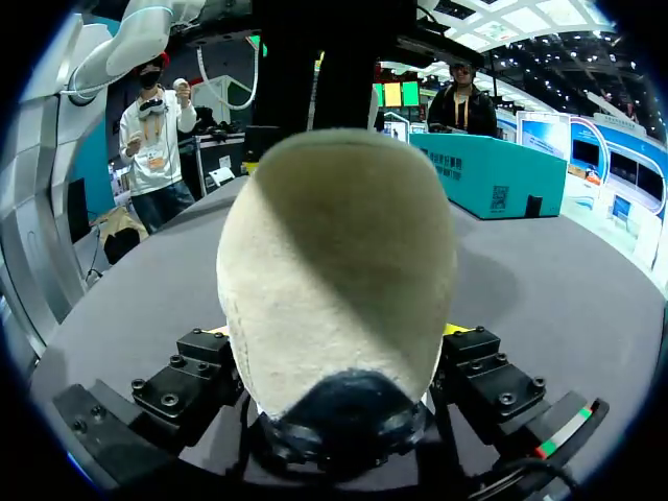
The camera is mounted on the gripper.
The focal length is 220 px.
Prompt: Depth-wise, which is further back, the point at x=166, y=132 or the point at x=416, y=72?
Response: The point at x=416, y=72.

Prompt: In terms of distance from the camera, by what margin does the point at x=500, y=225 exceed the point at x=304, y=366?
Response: ~243mm.

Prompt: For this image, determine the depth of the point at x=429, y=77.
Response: ~4629mm.

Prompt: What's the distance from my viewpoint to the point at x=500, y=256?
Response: ~215mm.

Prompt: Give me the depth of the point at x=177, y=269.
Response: ~217mm.

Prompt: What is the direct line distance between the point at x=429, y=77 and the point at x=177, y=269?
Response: ~6967mm.

